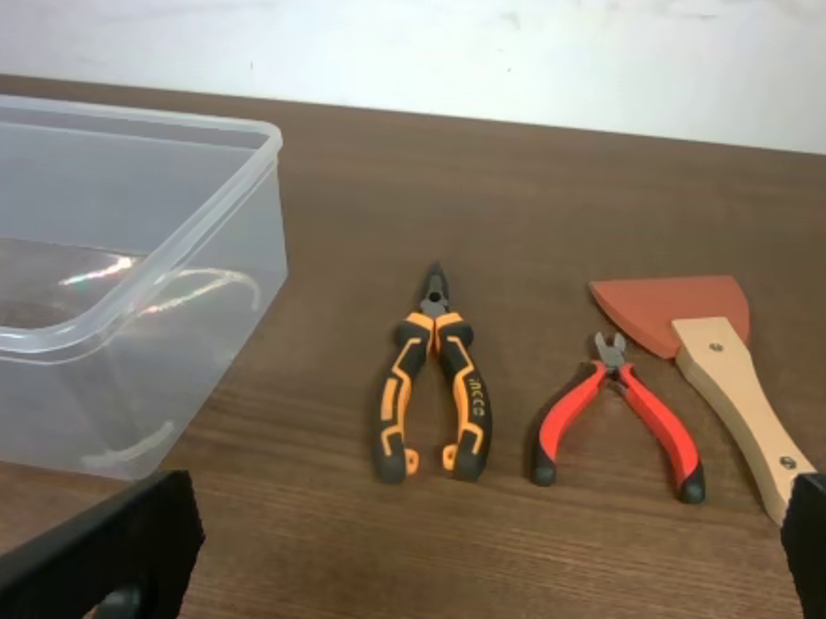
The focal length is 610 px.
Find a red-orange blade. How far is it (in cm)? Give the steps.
Position in the image: (644, 304)
Endpoints: (611, 320), (747, 314)
Span in pixels = sqrt((747 - 611)^2 + (320 - 314)^2) = 136 px
Real span ≈ 8.3 cm
Distance = focal length * real span / span in pixels = 610 * 8.3 / 136 = 37.2 cm
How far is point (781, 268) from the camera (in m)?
0.426
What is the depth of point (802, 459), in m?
0.277
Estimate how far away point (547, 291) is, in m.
0.396
